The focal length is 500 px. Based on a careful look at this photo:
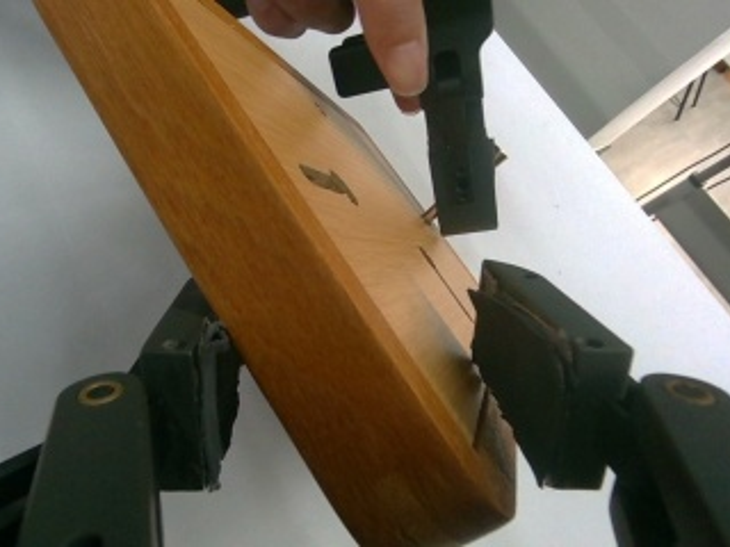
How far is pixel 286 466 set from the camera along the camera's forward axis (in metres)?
0.156

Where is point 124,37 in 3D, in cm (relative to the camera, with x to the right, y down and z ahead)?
(-3.7, -3.6, 7.2)

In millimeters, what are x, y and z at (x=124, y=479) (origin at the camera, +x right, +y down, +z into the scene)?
(-25, 22, 50)

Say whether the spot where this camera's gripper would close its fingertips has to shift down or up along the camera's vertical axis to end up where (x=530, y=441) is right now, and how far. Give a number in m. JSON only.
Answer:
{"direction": "down", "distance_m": 0.020}

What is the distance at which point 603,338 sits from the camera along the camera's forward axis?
0.074 meters

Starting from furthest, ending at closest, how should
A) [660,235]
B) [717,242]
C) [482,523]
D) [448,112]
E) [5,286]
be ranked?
[717,242]
[660,235]
[448,112]
[5,286]
[482,523]

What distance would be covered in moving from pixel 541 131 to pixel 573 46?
1333 millimetres

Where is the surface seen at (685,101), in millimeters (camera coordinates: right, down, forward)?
(2084, -1129, 3433)

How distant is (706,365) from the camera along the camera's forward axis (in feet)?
1.155

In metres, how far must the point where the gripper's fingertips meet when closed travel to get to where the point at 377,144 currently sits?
0.175

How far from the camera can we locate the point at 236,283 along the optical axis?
71 millimetres

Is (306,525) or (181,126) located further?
(306,525)

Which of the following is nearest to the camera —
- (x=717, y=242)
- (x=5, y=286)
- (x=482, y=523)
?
(x=482, y=523)

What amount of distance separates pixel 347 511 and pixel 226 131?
0.057 m

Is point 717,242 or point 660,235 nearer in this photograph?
point 660,235

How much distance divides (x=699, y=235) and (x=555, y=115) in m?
1.348

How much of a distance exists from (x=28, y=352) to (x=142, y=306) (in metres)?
0.035

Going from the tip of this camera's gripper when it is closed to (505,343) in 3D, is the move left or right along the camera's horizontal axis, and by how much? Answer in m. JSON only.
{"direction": "right", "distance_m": 0.026}

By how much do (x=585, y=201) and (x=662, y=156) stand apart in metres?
2.791

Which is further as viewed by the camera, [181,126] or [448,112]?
[448,112]

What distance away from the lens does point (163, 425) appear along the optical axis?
6.7cm

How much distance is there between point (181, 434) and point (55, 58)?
0.181 meters

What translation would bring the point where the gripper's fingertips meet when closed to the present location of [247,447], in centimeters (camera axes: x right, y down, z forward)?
(-3.5, 4.8, 3.9)

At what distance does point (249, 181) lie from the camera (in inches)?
2.75

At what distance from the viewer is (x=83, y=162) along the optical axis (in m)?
0.166

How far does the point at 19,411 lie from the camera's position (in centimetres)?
12.2

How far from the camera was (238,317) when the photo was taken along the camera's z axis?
0.071 meters
